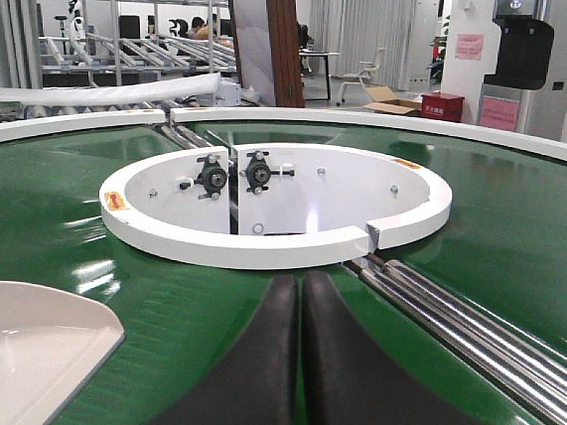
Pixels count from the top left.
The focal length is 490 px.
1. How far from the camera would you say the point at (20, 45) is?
2.421 m
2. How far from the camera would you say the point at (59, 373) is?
0.479 m
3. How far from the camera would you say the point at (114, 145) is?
1.309 m
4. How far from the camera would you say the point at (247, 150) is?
1.166 m
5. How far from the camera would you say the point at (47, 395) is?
0.451 m
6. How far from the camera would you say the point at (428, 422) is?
0.063 m
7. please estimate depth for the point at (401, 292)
0.635 m
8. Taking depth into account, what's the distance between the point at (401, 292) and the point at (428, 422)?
0.593 m
